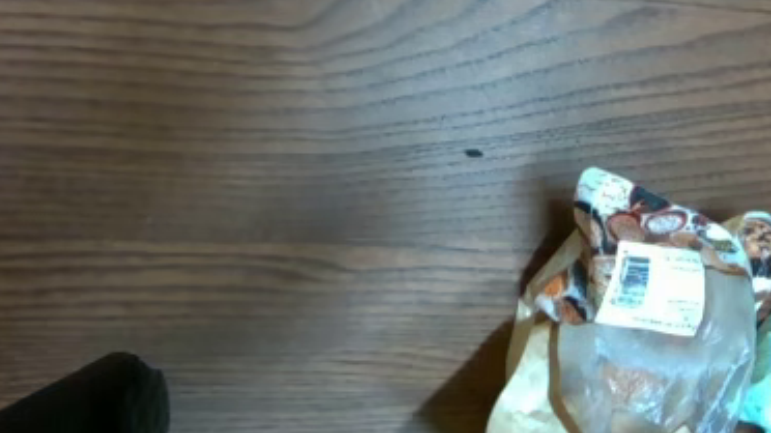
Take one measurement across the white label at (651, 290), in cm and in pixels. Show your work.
Actual size ≈ 3.8 cm
Edge pixels: (646, 329), (659, 245)
Apparent size = sqrt((659 - 646)^2 + (329 - 245)^2) = 85 px
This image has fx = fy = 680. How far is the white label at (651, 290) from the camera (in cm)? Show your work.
Distance from the camera = focal length * actual size / apparent size = 680 * 3.8 / 85 = 30.4 cm
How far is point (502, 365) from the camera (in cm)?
33.3
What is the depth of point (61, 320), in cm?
28.9
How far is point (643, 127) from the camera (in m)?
0.343
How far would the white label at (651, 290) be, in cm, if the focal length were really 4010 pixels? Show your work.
Distance from the camera = focal length * actual size / apparent size = 4010 * 3.8 / 85 = 179.3 cm
